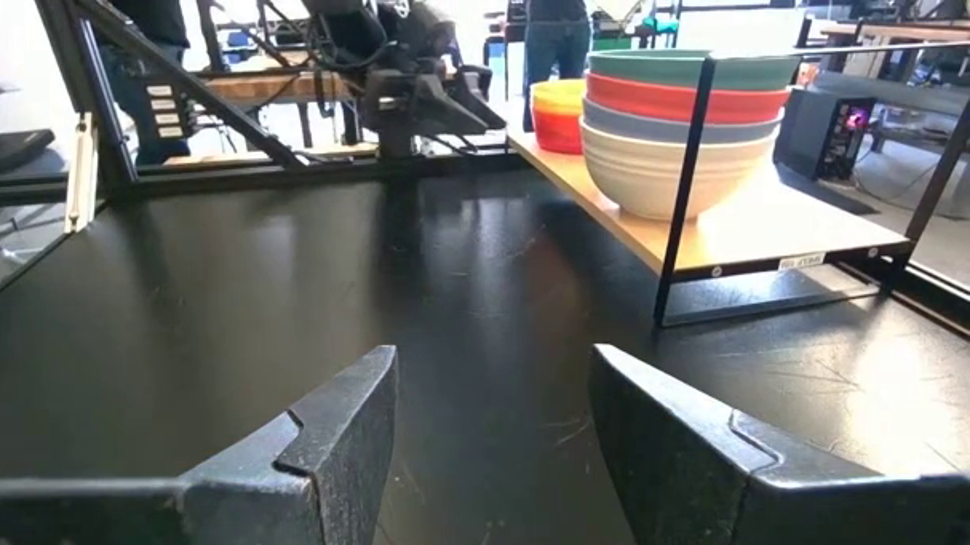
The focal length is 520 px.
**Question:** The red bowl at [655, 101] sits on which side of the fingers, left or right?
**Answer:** right

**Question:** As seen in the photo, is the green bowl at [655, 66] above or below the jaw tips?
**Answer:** above

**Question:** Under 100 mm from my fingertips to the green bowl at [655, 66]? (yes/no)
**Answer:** no

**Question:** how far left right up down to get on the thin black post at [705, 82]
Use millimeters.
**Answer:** 138 mm to the right / 63 mm up

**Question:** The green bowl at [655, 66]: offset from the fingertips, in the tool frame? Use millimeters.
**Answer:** 126 mm to the right / 74 mm up / 288 mm forward

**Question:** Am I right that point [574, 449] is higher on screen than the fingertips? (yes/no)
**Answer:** no

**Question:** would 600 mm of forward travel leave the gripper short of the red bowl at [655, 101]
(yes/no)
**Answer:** no

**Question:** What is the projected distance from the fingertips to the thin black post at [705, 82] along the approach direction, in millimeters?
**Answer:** 236 mm

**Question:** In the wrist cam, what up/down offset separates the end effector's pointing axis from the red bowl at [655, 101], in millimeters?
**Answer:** 51 mm up

